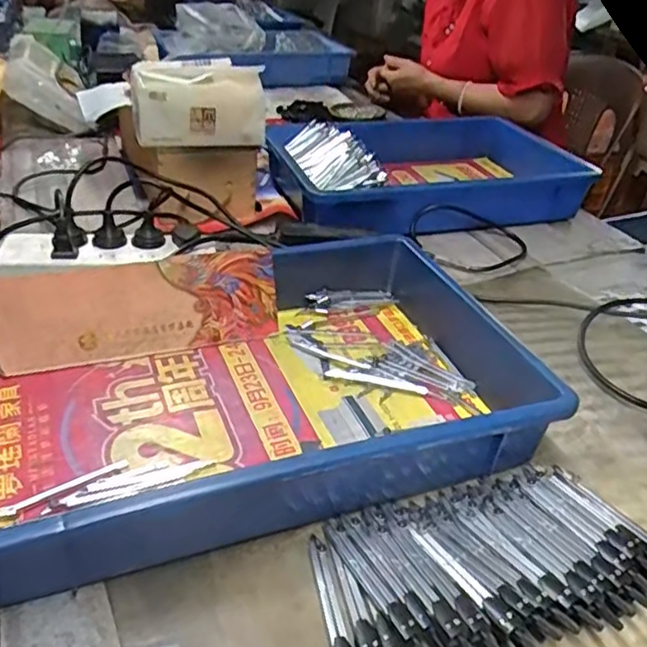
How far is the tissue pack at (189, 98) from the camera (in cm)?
75.9
